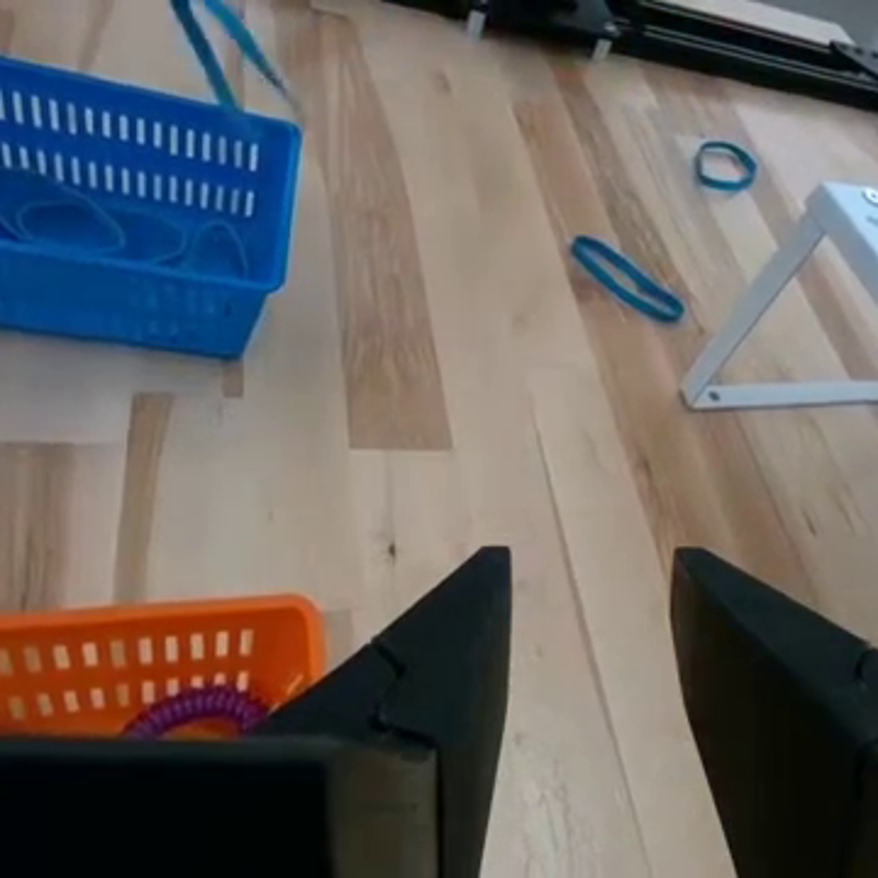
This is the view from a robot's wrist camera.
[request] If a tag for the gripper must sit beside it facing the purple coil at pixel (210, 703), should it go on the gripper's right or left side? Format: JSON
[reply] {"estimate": "left"}
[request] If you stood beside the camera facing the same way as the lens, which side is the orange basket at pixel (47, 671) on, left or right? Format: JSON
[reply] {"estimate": "left"}
